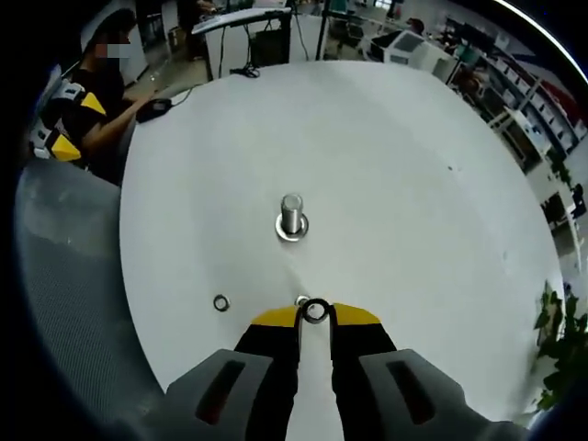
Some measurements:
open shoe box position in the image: No open shoe box visible
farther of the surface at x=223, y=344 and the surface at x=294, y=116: The surface at x=294, y=116
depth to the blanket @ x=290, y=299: No blanket in view
